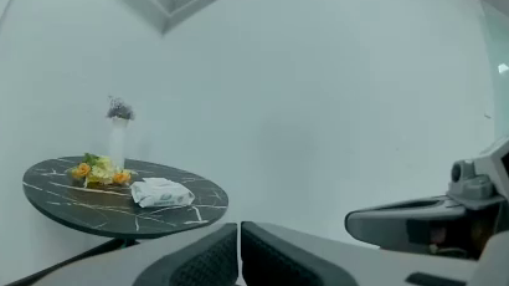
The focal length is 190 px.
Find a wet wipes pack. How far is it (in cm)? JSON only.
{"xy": [162, 190], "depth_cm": 53.5}
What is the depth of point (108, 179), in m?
0.567
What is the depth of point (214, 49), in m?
1.102
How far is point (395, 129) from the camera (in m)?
0.812
